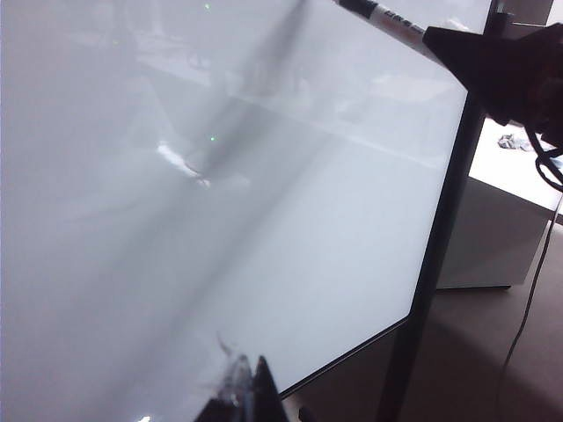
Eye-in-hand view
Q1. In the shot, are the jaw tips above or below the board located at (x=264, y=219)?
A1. below

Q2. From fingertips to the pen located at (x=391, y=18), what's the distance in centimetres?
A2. 28.1

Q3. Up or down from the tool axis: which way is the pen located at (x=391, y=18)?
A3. up

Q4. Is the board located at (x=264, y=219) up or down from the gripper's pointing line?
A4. down

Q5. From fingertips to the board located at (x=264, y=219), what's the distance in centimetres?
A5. 30.4

